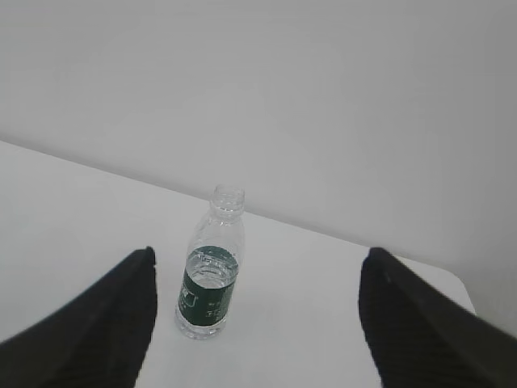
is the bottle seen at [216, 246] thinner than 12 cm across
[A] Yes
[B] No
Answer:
A
